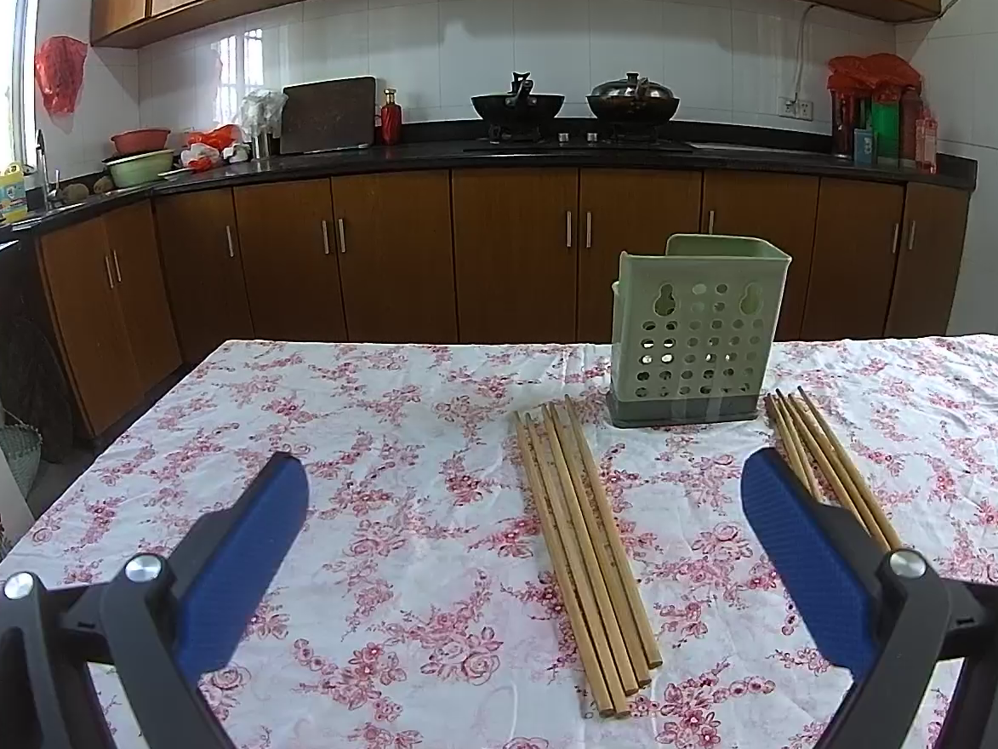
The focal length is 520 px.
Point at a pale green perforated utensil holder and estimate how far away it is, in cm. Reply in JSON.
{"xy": [693, 319], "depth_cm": 36.7}
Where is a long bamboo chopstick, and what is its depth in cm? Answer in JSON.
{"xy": [523, 442], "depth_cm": 37.7}
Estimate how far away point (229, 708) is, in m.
0.16
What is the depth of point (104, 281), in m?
1.26
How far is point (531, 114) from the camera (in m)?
1.56
